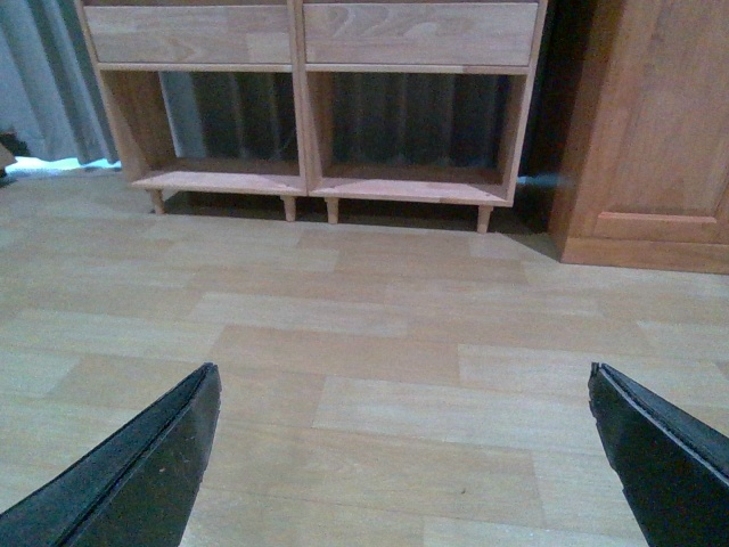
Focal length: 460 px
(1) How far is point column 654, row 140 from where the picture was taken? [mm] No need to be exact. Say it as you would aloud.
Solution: one thousand sixteen millimetres
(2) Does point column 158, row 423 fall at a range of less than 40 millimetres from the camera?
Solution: no
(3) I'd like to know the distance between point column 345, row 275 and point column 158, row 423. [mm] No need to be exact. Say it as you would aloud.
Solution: one thousand thirty-eight millimetres
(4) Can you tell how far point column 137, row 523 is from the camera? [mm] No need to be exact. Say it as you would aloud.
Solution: seventy-one millimetres
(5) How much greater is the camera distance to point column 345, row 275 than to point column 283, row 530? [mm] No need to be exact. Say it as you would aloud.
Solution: five hundred twenty millimetres
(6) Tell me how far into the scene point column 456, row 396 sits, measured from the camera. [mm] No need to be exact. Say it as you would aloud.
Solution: seven hundred ninety-seven millimetres
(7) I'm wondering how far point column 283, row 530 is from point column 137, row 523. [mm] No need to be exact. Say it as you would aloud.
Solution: six hundred five millimetres
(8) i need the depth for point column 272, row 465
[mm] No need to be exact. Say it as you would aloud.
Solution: six hundred seventy-nine millimetres
